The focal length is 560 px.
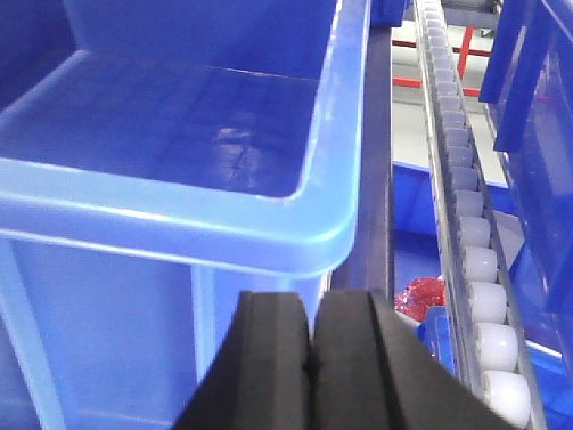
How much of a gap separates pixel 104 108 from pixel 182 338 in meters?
0.389

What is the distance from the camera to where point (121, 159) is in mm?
470

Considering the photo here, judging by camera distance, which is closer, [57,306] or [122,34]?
[57,306]

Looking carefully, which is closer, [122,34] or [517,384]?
[517,384]

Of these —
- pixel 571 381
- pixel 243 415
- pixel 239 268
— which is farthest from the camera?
pixel 571 381

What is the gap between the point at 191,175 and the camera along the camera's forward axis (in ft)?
1.508

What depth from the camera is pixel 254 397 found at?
0.081 meters

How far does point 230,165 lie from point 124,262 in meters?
0.303

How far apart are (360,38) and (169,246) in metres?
0.157

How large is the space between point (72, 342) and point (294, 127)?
0.351 meters

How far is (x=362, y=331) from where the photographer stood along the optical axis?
0.098 meters

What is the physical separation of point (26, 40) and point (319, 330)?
22.49 inches

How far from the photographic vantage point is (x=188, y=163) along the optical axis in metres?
0.472

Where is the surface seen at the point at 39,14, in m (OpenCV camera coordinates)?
(-0.252, -0.205, 0.575)

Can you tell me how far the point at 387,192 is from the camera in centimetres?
42.0

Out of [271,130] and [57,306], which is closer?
[57,306]

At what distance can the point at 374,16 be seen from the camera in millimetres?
691

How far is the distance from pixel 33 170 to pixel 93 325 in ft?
0.230

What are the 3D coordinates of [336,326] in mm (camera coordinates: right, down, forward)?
(9, 19, 99)

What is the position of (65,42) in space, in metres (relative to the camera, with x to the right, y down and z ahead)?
(-0.240, -0.187, 0.613)

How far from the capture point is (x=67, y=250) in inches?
6.94

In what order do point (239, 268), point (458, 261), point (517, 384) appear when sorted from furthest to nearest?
point (458, 261)
point (517, 384)
point (239, 268)

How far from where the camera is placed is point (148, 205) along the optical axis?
0.144 m
